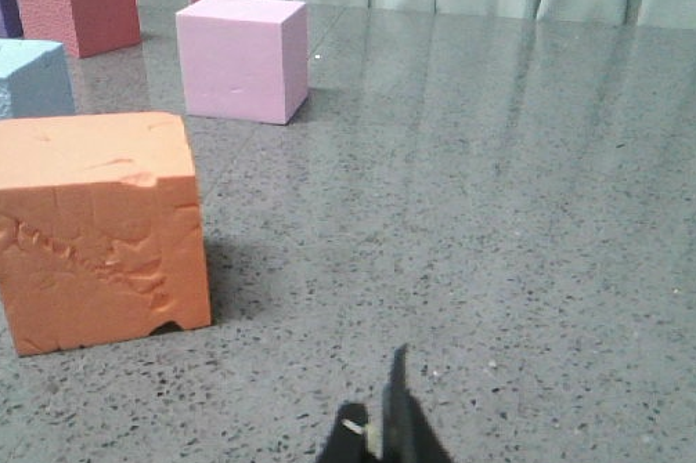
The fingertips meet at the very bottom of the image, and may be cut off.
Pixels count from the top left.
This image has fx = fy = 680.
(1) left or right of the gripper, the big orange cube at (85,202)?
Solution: left
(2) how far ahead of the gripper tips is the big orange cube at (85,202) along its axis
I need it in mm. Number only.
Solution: 101
